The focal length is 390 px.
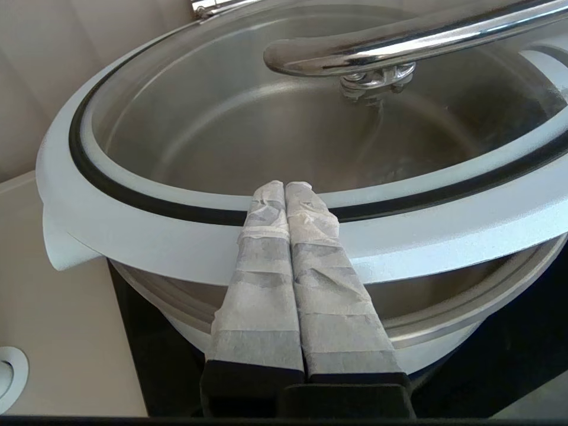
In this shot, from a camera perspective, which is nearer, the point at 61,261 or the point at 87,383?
the point at 61,261

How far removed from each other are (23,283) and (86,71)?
0.711 feet

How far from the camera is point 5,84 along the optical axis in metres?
0.34

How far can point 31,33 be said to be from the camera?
1.077ft

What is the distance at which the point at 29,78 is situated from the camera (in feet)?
1.15

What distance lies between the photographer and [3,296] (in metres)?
0.34

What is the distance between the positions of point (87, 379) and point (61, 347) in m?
0.04

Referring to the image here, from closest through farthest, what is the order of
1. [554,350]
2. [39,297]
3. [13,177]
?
1. [554,350]
2. [39,297]
3. [13,177]

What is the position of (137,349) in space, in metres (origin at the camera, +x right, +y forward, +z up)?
(-0.117, 0.299, -0.110)

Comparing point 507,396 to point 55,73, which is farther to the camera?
point 55,73

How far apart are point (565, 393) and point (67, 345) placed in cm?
36.9

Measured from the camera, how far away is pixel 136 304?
1.059ft

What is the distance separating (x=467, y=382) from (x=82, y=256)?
0.28m

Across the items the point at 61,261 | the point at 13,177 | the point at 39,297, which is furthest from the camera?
the point at 13,177

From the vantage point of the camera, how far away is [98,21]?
349 millimetres

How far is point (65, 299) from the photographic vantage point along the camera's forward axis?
1.085 ft

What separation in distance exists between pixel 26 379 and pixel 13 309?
7.2 cm

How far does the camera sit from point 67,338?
1.014 ft

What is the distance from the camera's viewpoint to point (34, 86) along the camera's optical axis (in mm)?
358

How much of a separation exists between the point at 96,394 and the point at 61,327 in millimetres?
71

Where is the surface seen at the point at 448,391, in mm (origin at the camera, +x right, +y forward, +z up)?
(113, 272, -123)

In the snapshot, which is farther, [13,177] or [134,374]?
[13,177]

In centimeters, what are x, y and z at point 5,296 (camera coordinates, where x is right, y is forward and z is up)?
(-25.9, 33.5, -7.8)
